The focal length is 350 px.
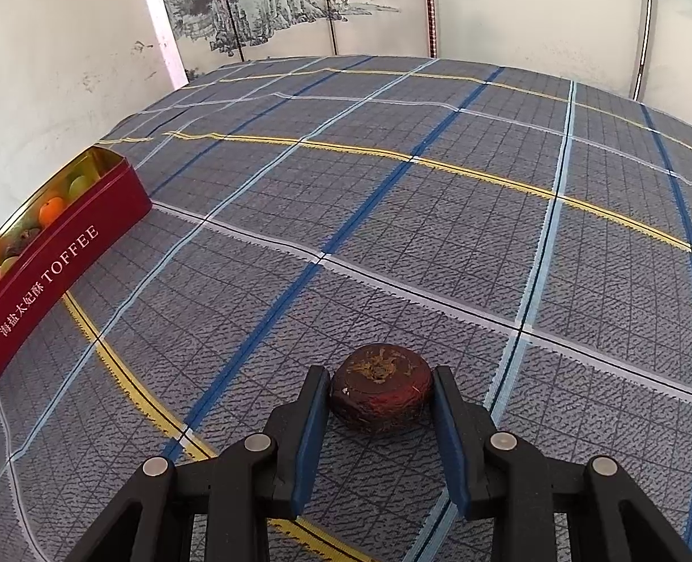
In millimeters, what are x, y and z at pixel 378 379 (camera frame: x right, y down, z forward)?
(10, 30, 103)

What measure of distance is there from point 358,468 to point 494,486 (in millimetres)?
62

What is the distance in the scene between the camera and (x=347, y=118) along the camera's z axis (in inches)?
11.91

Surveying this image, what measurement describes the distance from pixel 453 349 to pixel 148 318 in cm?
16.2

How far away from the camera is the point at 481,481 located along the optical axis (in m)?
0.061

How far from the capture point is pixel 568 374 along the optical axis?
11.5 cm

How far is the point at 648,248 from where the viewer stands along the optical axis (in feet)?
0.479

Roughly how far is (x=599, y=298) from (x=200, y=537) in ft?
0.670

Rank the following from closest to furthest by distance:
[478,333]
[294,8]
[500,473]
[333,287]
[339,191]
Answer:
[500,473], [478,333], [333,287], [339,191], [294,8]

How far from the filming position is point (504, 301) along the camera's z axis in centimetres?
14.4

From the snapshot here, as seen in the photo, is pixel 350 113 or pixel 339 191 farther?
pixel 350 113

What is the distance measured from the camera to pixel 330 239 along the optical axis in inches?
7.47

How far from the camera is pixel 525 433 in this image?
0.344ft

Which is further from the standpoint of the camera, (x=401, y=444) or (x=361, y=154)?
(x=361, y=154)

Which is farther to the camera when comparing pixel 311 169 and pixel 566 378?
pixel 311 169

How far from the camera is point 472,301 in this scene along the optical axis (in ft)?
0.484

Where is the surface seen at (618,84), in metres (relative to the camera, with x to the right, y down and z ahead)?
(0.575, -0.436, 0.487)

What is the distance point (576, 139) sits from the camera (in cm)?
23.4

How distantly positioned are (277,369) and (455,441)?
0.287ft

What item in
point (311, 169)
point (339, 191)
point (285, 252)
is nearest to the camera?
point (285, 252)

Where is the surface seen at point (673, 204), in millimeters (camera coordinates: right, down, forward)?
(237, -58, 166)

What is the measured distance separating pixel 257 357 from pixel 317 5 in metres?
1.256

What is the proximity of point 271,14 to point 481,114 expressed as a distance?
1218 mm
